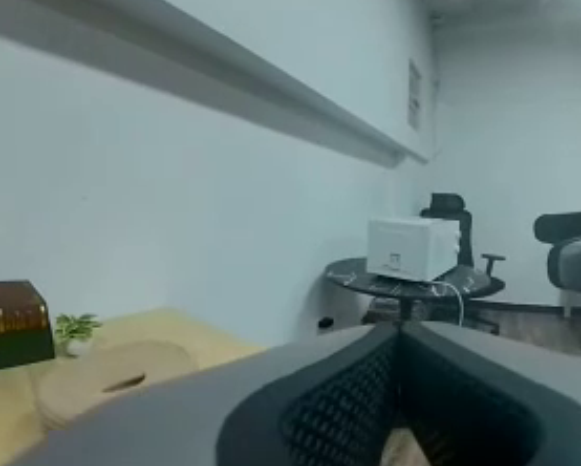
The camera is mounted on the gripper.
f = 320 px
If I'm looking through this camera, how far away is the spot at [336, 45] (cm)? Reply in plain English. From where the picture was taken, the spot at [336, 45] is about 125.4 cm away.
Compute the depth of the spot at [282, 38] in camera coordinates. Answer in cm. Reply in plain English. In this image, the depth of the spot at [282, 38] is roughly 96.7 cm.
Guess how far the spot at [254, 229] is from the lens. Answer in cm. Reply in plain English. The spot at [254, 229] is at a depth of 124.9 cm.
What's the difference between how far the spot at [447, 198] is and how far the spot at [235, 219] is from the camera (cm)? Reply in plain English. Along the optical axis, the spot at [447, 198] lies beyond the spot at [235, 219] by 147.1 cm.
